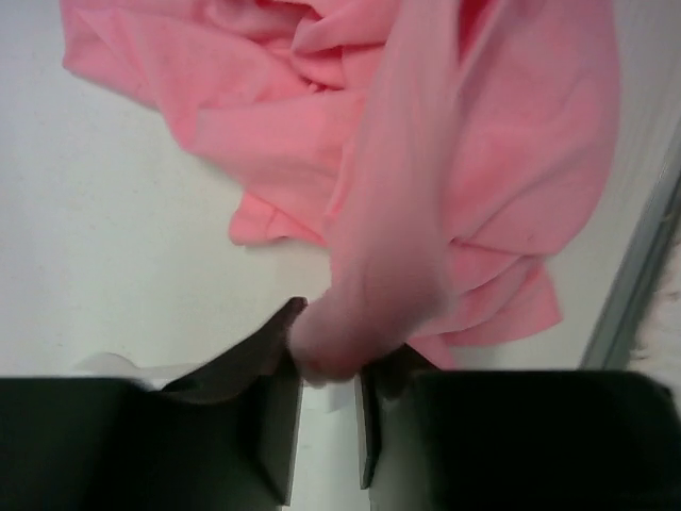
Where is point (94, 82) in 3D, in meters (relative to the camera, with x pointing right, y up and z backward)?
(-0.160, 0.114, -0.263)

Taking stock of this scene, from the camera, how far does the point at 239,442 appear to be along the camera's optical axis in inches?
2.71

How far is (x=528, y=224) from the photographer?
0.633ft

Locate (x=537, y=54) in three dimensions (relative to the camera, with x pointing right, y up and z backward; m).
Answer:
(0.083, 0.088, -0.175)

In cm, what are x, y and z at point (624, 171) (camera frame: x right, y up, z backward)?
(14.8, 4.7, -21.6)

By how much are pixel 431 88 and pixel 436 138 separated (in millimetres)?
21

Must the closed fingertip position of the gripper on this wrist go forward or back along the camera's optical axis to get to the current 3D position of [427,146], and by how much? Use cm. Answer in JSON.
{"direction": "forward", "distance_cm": 2.9}

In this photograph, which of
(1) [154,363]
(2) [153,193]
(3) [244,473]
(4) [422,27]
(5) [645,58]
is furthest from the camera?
(1) [154,363]

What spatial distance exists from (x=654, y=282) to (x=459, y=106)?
149 mm

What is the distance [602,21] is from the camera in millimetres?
180

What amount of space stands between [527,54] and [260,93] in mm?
127

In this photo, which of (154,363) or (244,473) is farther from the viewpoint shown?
(154,363)

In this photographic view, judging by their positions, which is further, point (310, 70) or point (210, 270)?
point (210, 270)

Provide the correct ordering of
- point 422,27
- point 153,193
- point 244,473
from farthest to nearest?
point 153,193 > point 422,27 > point 244,473

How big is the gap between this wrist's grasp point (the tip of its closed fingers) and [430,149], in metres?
0.083

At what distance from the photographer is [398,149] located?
7.00 inches

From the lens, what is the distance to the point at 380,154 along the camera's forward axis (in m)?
0.179

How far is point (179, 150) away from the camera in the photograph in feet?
0.856

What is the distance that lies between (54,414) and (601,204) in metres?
0.252

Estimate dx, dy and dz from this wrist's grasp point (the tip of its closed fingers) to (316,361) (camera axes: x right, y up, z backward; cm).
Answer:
(-0.2, -1.3, 2.8)

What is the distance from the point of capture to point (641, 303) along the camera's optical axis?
22.6 cm

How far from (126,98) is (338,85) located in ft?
0.485

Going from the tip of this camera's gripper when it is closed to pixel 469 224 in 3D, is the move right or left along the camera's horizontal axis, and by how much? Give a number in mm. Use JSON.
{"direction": "right", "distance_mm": 63}

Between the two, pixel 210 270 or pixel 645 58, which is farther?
pixel 210 270

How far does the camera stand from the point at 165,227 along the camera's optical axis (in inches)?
10.77

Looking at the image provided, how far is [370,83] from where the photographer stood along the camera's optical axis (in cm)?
19.2

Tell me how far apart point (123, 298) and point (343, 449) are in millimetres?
185
